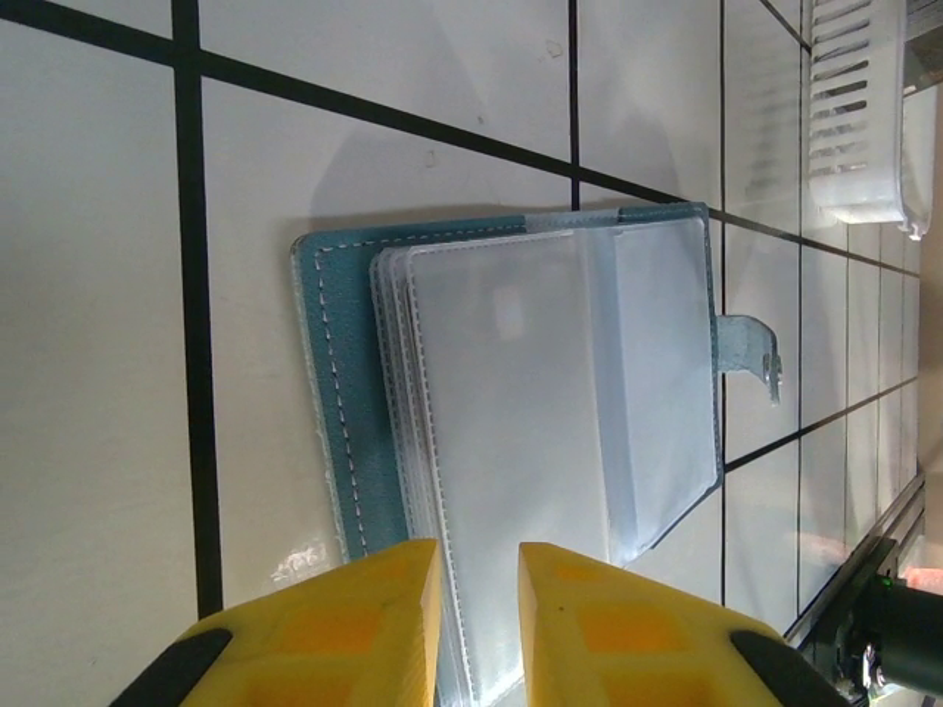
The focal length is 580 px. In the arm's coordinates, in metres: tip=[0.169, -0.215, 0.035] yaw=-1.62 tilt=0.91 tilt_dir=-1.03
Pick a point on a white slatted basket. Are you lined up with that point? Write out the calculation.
White slatted basket: at (855, 118)
Where the gripper would land if it went straight down: (407, 545)
Error right in the image ≈ 0.267 m
Error up in the image ≈ 0.151 m
Image right, in the arm's axes = (cos(yaw), sin(yaw)) = (cos(-1.62), sin(-1.62)) = (-0.049, -0.999)
Image up, in the arm's axes = (-sin(yaw), cos(yaw)) = (0.999, -0.049)
Move = error right * image right + error up * image up = 0.267 * (-0.049, -0.999) + 0.151 * (0.999, -0.049) = (0.138, -0.274) m
Goal = tip + move = (0.169, -0.215) + (0.138, -0.274) = (0.307, -0.489) m
Distance to move = sqrt(0.138^2 + (-0.274)^2) = 0.307 m
Lined up (within 0.02 m)? 0.307 >= 0.02, so no
